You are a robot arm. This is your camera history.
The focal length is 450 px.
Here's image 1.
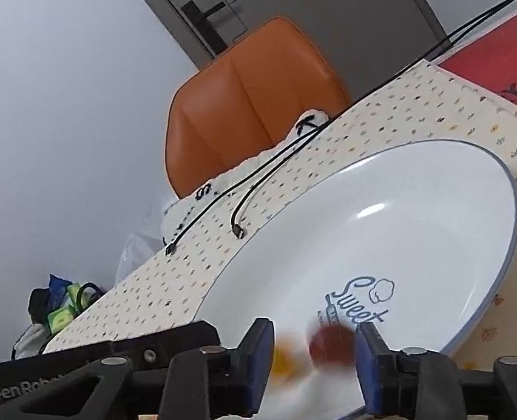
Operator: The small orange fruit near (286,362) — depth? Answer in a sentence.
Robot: The small orange fruit near (286,362) is at a depth of 245mm.
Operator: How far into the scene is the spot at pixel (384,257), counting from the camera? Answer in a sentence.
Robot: From where the picture was taken, the spot at pixel (384,257) is about 258mm away.
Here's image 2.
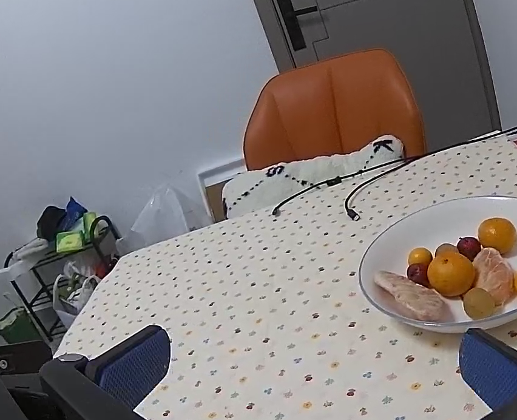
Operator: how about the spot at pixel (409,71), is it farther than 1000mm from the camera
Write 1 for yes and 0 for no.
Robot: 1
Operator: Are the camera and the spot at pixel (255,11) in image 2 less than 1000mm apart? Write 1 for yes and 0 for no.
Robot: 0
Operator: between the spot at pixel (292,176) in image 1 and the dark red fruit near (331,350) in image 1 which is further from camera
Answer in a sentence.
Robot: Of the pair the spot at pixel (292,176) in image 1 and the dark red fruit near (331,350) in image 1, the one farther out is the spot at pixel (292,176) in image 1.
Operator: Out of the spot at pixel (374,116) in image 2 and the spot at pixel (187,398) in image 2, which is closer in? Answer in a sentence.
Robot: Depth-wise, of the spot at pixel (374,116) in image 2 and the spot at pixel (187,398) in image 2, the nearer is the spot at pixel (187,398) in image 2.
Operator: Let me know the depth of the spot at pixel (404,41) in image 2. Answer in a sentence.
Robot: The spot at pixel (404,41) in image 2 appears at a camera distance of 1735mm.
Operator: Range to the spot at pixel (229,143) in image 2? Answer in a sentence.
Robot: The camera sees the spot at pixel (229,143) in image 2 at a depth of 1984mm.
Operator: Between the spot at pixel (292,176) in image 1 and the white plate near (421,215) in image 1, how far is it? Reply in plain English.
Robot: Straight-line distance, the white plate near (421,215) in image 1 to the spot at pixel (292,176) in image 1: 262mm.
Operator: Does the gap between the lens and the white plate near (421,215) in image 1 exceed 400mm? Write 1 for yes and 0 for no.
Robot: 0
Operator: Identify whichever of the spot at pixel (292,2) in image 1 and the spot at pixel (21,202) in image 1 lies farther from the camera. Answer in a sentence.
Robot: Comparing the spot at pixel (292,2) in image 1 with the spot at pixel (21,202) in image 1, the object at greater depth is the spot at pixel (21,202) in image 1.
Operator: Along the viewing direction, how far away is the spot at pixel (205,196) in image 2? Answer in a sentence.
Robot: Along the camera's viewing axis, the spot at pixel (205,196) in image 2 is 2006mm out.
